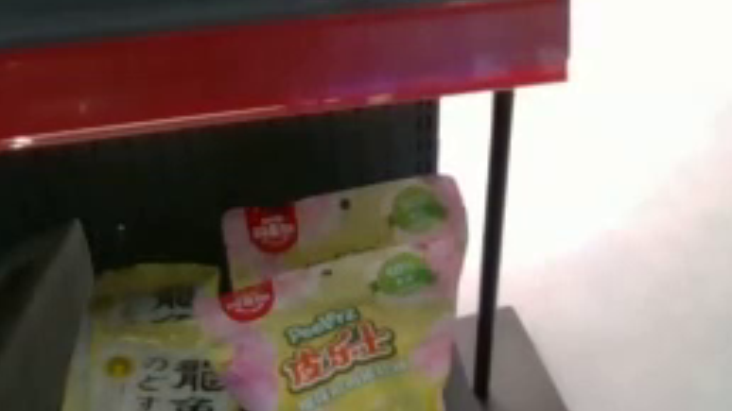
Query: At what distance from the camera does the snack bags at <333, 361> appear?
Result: 636 millimetres
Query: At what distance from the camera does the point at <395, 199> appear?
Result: 661 millimetres
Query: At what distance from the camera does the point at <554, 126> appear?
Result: 2087 millimetres
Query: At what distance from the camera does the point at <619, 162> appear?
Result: 1998 millimetres
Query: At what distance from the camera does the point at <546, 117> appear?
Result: 2104 millimetres
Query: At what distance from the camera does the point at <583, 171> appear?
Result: 1981 millimetres
